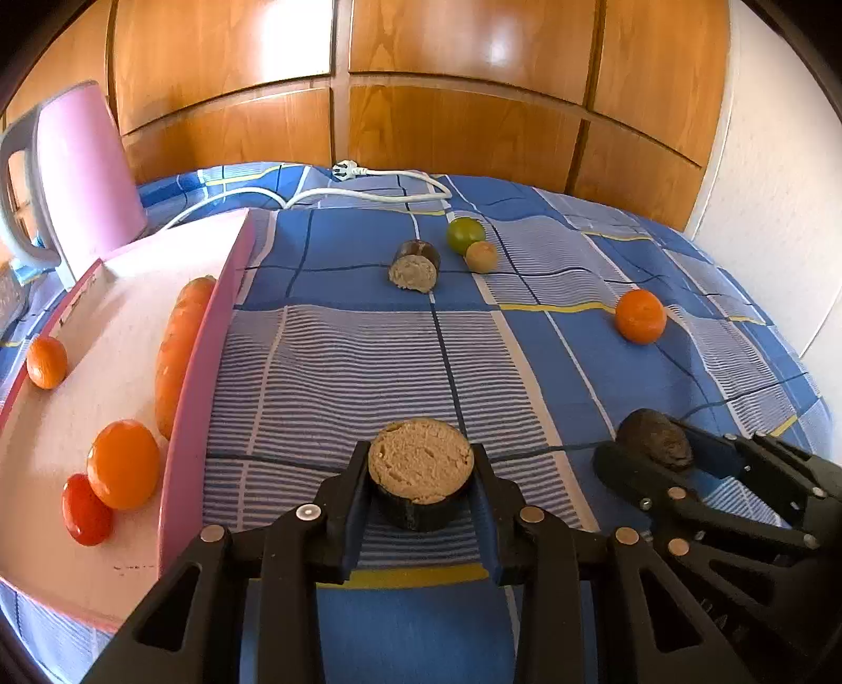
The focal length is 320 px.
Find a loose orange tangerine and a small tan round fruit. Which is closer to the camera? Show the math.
Loose orange tangerine: pixel (641, 316), depth ≈ 17.9 cm
Small tan round fruit: pixel (480, 257), depth ≈ 22.4 cm
Comparison: 17.9 < 22.4
Answer: loose orange tangerine
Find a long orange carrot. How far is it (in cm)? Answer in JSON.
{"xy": [179, 348], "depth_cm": 12.2}
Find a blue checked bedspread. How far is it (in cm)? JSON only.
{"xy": [327, 369], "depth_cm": 15.5}
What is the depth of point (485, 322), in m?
0.191
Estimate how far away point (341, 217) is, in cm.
26.5
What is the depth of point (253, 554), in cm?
6.2
